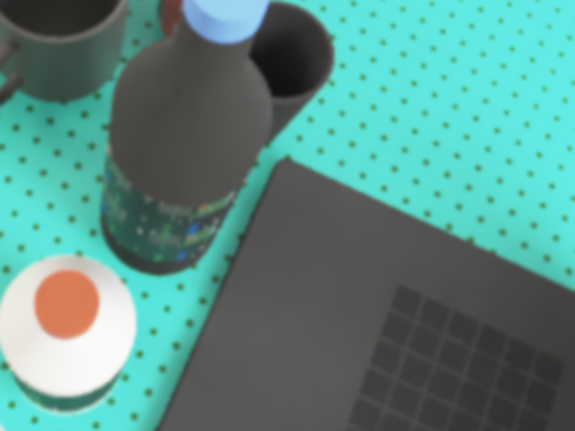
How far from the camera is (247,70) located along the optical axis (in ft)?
1.35

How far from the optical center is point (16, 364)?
46.9cm

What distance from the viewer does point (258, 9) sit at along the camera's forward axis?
343 mm

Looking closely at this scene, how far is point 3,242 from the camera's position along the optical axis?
0.60 m

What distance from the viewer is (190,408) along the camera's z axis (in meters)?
0.58

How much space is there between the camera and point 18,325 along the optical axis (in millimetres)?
462

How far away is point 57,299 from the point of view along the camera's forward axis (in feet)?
1.43

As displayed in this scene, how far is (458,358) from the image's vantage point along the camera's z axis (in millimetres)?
628
